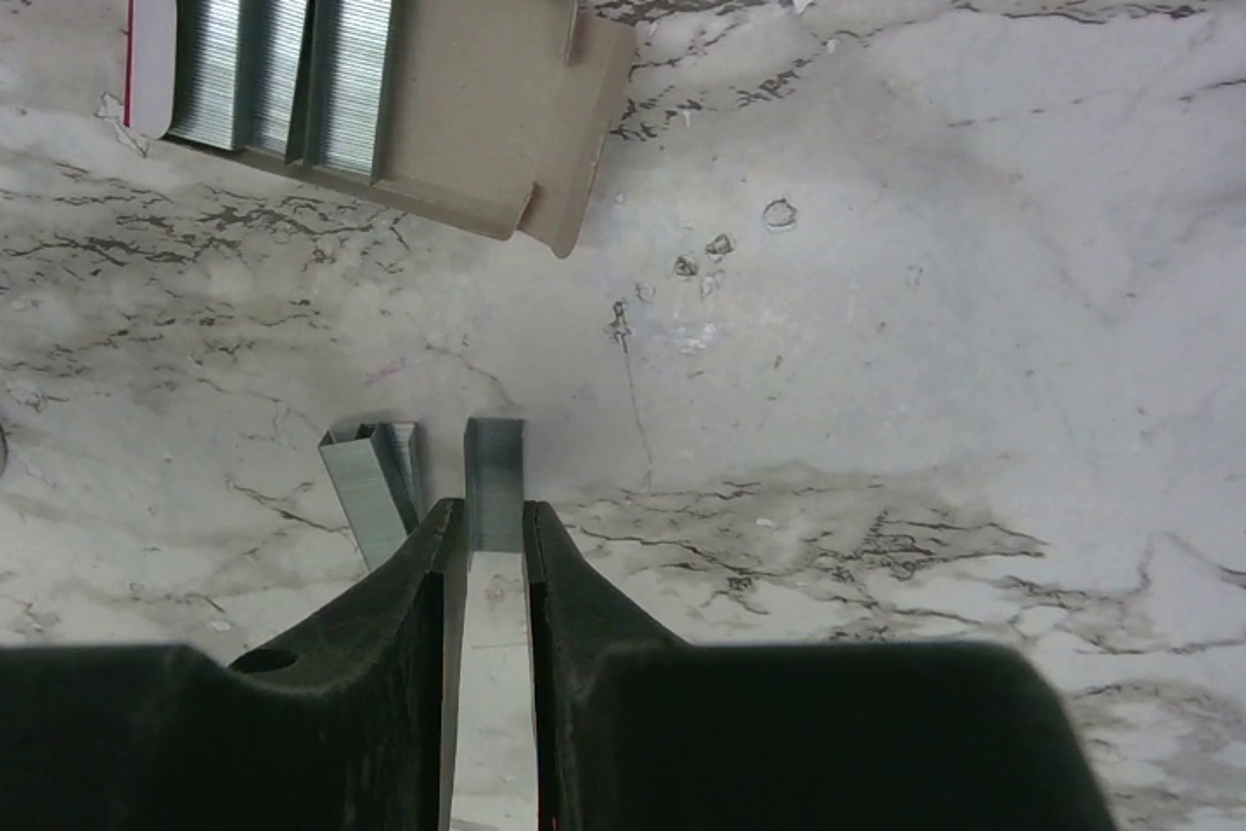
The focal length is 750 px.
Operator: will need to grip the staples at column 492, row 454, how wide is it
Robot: 1.3 cm.
